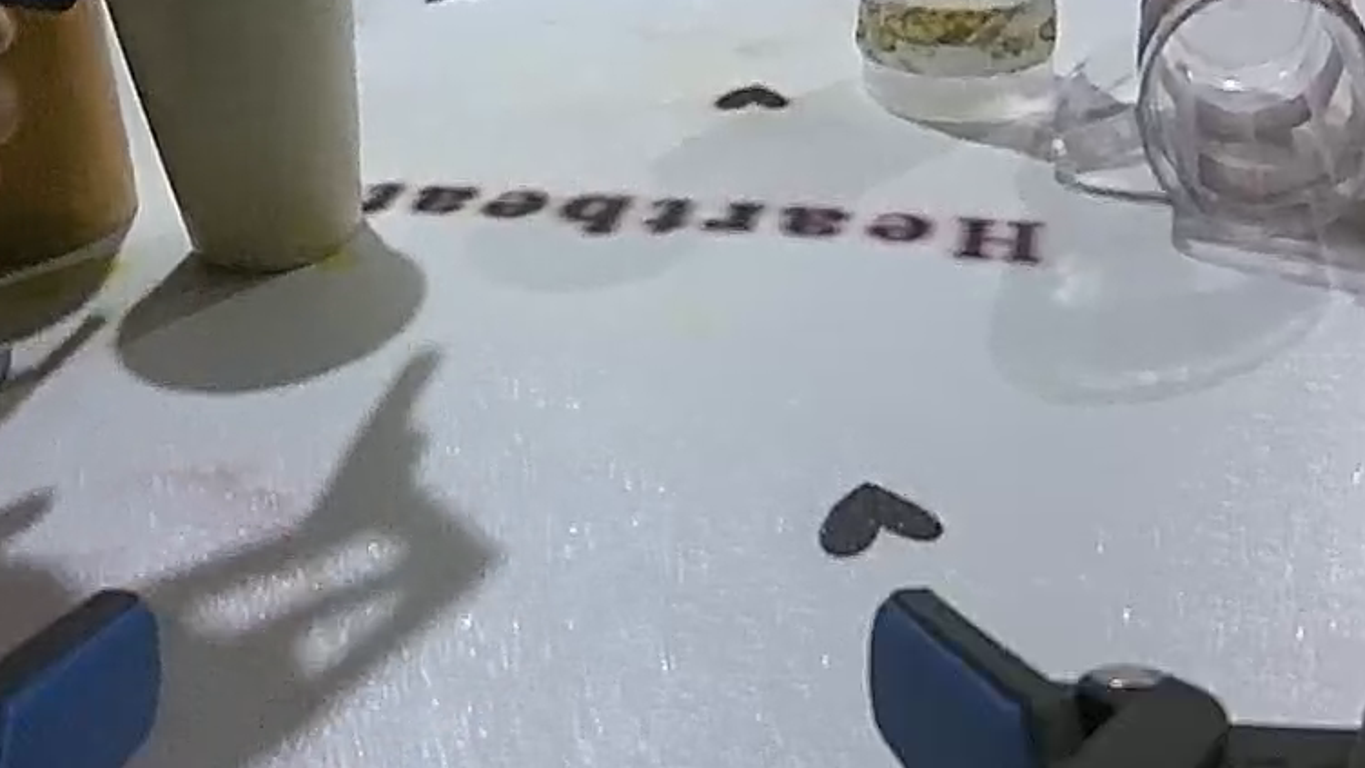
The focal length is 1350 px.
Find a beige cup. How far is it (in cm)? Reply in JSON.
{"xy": [240, 51], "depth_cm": 36.3}
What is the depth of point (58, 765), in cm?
10.4
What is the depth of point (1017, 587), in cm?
23.9
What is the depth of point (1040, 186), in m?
0.392
